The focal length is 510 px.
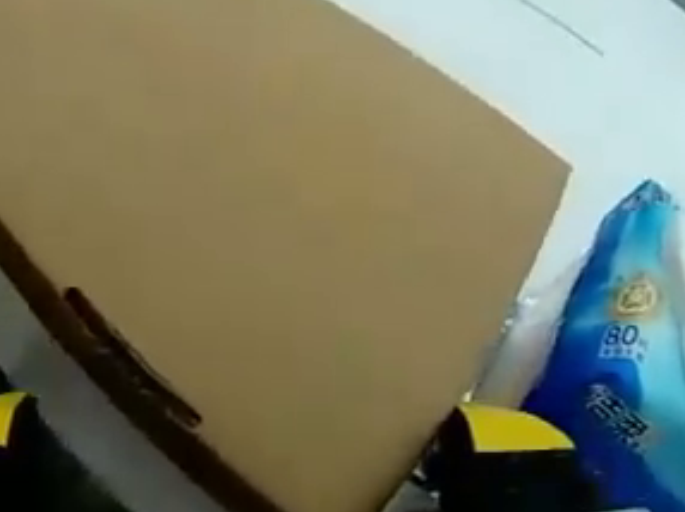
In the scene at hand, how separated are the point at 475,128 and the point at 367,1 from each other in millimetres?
275

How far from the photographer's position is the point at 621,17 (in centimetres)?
58.7

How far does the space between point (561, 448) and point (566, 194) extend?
264mm

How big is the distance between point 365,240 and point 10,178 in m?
0.088

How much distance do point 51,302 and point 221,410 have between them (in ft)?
0.163

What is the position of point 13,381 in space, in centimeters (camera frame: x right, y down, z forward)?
(-12.5, 5.5, 16.4)

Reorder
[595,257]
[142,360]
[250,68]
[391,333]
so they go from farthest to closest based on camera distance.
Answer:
[595,257] → [250,68] → [391,333] → [142,360]

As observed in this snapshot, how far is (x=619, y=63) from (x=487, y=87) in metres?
0.259

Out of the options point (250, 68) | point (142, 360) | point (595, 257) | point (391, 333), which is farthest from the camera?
point (595, 257)

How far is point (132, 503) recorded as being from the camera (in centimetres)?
15.9

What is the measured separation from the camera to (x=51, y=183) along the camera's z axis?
104 millimetres

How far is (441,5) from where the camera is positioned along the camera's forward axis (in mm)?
414

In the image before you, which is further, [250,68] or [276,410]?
[250,68]

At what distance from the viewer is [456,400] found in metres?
0.109

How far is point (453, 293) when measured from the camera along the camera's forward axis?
0.123 m

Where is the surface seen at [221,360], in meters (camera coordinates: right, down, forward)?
(-0.023, 0.021, 0.097)

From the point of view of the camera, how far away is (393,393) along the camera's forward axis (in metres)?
0.105

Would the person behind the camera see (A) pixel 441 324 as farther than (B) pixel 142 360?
Yes

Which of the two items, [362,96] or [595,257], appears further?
[595,257]

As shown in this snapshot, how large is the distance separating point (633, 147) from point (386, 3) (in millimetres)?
253

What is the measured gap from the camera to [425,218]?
0.133 metres

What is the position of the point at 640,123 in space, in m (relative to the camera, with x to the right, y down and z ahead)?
(0.301, -0.113, 0.423)

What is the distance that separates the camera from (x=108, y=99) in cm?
12.2
